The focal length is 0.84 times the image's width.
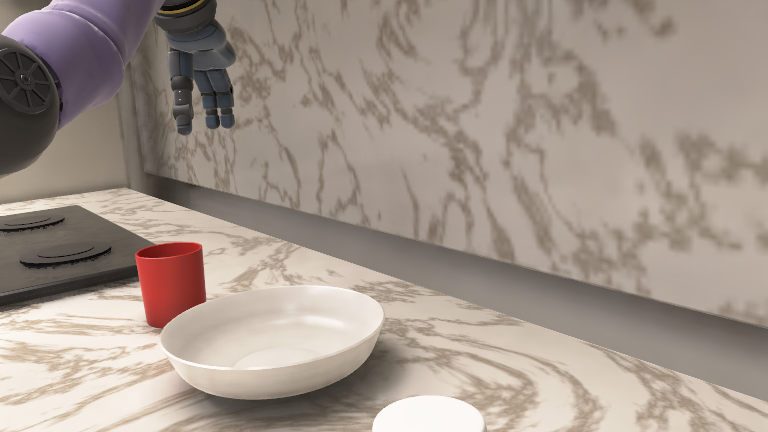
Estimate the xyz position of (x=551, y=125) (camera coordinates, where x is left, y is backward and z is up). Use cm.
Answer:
(-22.6, -87.2, 12.2)

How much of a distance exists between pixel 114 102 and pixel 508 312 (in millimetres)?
1413

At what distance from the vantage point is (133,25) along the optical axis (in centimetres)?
49.9

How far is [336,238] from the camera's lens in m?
1.482

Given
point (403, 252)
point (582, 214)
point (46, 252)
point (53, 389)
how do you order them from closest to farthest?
point (53, 389) < point (582, 214) < point (46, 252) < point (403, 252)

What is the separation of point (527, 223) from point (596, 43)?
0.268 m

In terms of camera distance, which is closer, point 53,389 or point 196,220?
point 53,389

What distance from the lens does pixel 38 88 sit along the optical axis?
385 millimetres

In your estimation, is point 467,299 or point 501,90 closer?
point 501,90

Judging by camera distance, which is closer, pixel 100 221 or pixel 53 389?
pixel 53 389

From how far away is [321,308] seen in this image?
2.407 feet

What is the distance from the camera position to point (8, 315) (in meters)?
0.869

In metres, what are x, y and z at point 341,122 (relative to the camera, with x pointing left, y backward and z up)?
(0.083, -1.271, 0.184)

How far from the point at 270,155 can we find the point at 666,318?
0.973 meters

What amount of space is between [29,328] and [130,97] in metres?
1.883

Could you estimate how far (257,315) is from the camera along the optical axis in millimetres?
733

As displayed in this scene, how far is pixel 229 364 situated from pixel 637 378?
39.7 centimetres

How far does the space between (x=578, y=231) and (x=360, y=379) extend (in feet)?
1.294

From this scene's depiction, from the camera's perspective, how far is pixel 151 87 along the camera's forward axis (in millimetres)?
2113

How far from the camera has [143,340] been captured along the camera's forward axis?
75.7 cm

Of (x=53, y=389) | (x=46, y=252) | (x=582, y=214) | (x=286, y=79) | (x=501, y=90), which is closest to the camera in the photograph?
(x=53, y=389)

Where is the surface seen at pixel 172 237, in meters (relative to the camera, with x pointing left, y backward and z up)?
(0.418, -1.278, -0.042)

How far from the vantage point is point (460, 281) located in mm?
1169
